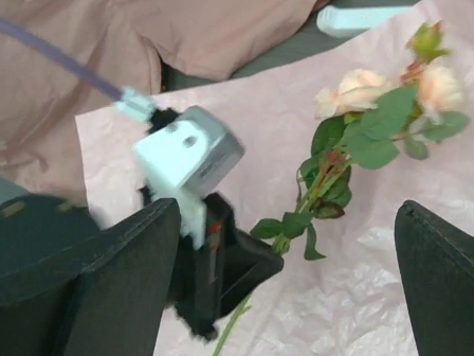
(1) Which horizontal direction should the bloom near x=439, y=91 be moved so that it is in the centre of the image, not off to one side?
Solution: left
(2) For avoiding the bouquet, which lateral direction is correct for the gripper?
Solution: left
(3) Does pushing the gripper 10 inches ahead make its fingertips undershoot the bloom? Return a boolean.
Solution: false
